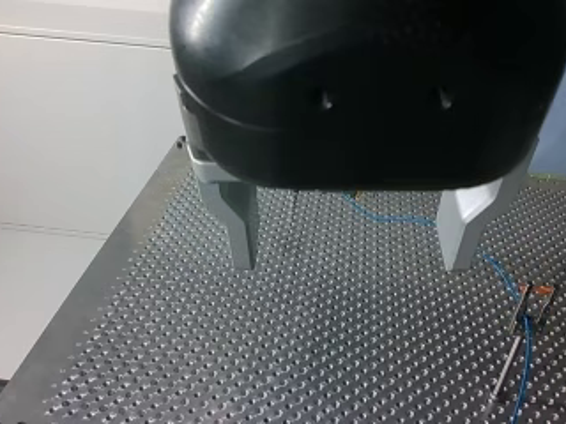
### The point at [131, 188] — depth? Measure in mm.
Roughly 1795mm

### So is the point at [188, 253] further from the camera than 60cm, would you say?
Yes

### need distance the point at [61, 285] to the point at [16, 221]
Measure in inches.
Roughly 14.5in

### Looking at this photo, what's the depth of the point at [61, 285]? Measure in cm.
Roughly 175.0cm

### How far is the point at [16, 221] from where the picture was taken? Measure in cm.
Roughly 195.6cm

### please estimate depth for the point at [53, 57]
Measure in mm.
Roughly 1583mm

